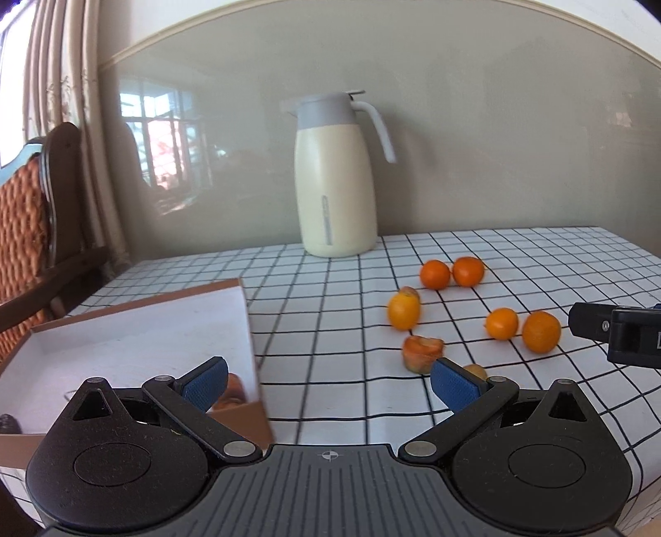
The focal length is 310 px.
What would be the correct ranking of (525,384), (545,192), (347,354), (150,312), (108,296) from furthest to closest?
(545,192), (108,296), (150,312), (347,354), (525,384)

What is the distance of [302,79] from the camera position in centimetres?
51.9

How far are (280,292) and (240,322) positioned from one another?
9.1 cm

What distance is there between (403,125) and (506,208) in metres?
0.288

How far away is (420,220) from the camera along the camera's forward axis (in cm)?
61.6

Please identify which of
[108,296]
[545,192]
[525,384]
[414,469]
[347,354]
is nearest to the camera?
[414,469]

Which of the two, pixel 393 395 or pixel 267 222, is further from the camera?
pixel 267 222

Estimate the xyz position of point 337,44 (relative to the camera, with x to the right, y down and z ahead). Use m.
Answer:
(0.014, -0.485, 0.483)

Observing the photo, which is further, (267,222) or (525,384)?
(267,222)

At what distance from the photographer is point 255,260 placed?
55.6 cm

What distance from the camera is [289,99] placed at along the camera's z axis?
53.6 centimetres

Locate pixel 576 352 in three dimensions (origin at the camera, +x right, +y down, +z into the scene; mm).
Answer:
(233, 62, 220)

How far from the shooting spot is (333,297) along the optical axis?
0.389 meters

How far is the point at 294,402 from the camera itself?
0.753ft

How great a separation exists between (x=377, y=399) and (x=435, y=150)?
1.714ft

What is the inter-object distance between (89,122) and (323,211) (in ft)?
2.129

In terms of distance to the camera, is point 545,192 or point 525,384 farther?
point 545,192

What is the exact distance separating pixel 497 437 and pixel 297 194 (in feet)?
1.609

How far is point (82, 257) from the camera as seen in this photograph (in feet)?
1.731

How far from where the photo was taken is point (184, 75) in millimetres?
517

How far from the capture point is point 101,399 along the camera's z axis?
2.86 inches

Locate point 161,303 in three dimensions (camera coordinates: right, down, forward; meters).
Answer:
(-0.203, 0.021, 0.331)

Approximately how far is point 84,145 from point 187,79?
0.316 m
